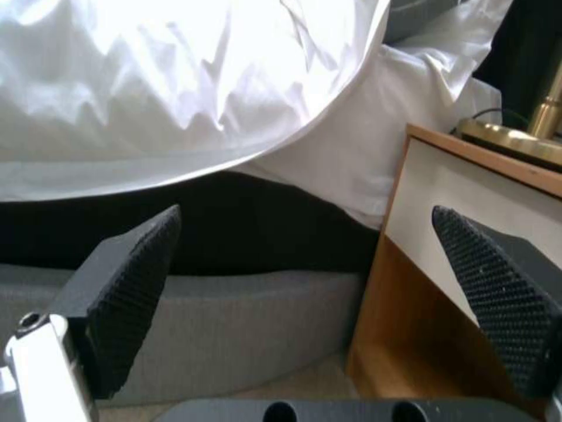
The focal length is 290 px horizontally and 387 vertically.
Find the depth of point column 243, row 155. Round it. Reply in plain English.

The camera sees point column 243, row 155 at a depth of 31 cm.

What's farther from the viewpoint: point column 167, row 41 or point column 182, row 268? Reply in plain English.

Of point column 167, row 41 and point column 182, row 268, the one sitting further away is point column 182, row 268.

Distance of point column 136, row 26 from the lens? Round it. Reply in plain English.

From the lens, point column 136, row 26 is about 28 cm away.

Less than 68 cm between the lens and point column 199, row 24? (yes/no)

Yes

